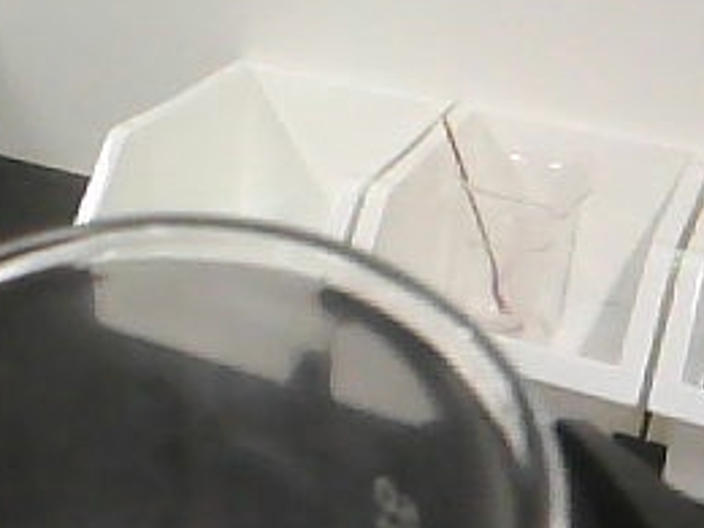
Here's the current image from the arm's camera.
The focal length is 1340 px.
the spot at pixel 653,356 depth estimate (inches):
26.2
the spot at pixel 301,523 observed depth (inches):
4.7
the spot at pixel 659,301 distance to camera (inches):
26.5
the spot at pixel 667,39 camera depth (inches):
32.4
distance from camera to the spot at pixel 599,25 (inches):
32.8
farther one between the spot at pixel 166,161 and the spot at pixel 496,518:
spot at pixel 166,161
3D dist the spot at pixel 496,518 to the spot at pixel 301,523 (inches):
0.9
